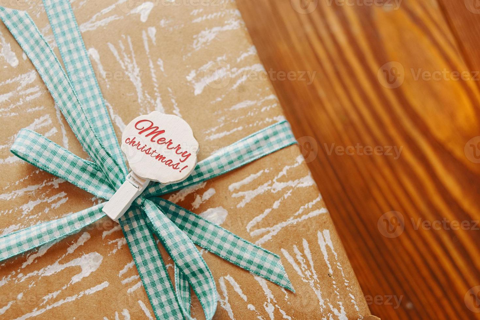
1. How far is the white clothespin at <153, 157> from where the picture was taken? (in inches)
It's roughly 6.6 inches from the lens.
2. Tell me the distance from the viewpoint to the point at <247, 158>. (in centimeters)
Looks like 18.0 centimeters.
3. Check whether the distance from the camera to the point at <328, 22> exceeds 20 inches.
No
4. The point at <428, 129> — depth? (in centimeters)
Close to 21.3 centimeters.
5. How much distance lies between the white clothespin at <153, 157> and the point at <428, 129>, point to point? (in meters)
It comes to 0.133 meters.
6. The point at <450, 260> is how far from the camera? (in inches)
I'd estimate 8.2 inches.
